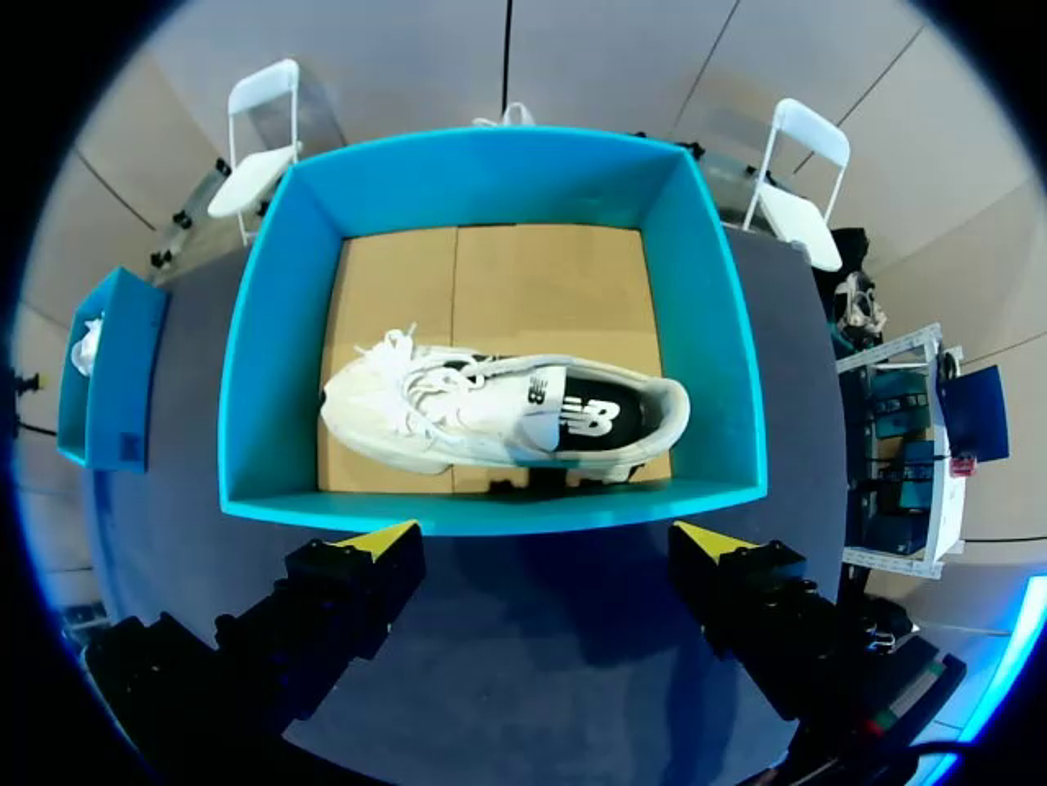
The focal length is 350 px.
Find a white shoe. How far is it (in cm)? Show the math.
Pixel: (499, 411)
Opposite edges: (494, 467), (515, 356)
Size in pixels = √((515 − 494)² + (467 − 356)²) = 113 px
Physical size ≈ 7.4 cm
Distance from the camera = focal length × physical size ÷ size in pixels = 350 × 7.4 ÷ 113 = 22.9 cm
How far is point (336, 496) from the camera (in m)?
0.248
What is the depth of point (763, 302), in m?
0.380
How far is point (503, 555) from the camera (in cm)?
29.8
